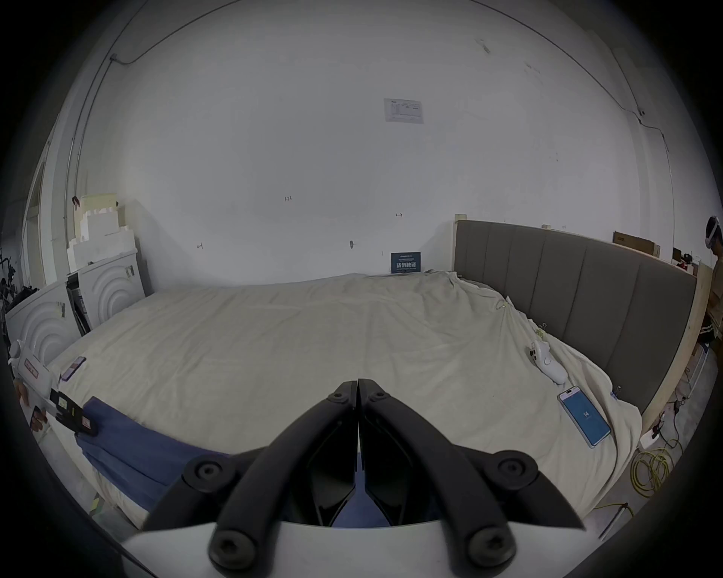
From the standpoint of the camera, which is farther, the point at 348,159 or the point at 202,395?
the point at 348,159

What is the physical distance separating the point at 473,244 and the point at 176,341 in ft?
4.086

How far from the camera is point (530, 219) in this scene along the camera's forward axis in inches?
45.28

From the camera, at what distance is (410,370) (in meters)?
0.436

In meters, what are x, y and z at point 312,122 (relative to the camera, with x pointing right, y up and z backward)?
(-0.272, 0.919, -0.920)

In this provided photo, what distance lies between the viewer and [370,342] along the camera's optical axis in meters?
0.543

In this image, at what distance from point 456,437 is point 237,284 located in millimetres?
1329

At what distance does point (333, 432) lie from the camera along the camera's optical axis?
0.067 metres

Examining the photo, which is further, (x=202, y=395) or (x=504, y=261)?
(x=504, y=261)

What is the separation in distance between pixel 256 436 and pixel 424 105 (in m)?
1.559

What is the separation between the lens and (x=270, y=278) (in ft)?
3.901

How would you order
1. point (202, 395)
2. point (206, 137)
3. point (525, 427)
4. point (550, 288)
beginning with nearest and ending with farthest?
point (525, 427) → point (202, 395) → point (550, 288) → point (206, 137)

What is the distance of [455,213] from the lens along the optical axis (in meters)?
1.132

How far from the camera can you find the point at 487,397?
0.332 meters

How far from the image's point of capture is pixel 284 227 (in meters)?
1.105

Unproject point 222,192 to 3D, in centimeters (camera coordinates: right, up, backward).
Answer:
(-82.0, 57.5, -100.4)

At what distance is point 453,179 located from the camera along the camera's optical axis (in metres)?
1.064

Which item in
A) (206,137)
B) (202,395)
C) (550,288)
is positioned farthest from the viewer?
(206,137)

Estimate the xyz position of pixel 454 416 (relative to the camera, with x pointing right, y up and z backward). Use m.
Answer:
(0.162, -0.224, -0.311)

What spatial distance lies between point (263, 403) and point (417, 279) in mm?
862

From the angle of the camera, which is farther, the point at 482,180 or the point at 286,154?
the point at 482,180

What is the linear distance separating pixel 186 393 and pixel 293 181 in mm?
1072

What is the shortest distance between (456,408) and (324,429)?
0.362 metres
